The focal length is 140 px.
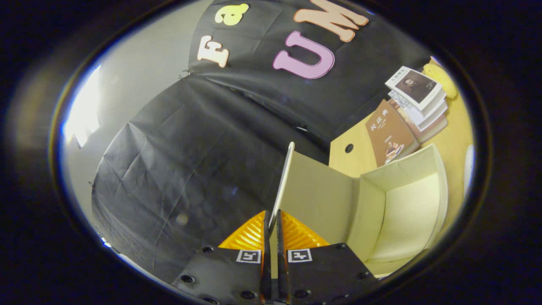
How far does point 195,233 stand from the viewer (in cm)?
44.2

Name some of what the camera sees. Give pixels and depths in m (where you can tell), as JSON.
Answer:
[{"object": "open cream box", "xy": [406, 212]}, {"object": "yellow table", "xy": [457, 127]}, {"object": "brown book", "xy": [389, 135], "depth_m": 0.328}]

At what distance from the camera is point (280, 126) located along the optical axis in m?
0.814

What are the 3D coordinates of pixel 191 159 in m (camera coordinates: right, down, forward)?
(-0.384, 0.008, 0.570)

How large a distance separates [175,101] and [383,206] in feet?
3.632

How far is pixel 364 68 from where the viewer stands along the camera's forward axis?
1.423 feet

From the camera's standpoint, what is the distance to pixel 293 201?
0.179 metres

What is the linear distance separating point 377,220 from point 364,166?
289mm

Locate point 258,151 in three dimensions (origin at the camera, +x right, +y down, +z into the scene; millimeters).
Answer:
(-80, -42, 715)

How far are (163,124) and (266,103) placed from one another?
2.111 feet

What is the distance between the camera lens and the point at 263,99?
81.5 cm

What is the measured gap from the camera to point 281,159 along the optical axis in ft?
2.454

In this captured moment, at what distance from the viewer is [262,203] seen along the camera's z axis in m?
0.618

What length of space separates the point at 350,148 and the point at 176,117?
94.1 centimetres

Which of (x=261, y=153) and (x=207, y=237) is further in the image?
(x=261, y=153)

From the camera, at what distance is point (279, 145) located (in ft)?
2.606

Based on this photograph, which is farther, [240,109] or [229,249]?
[240,109]

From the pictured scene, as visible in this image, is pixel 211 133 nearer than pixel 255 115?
Yes
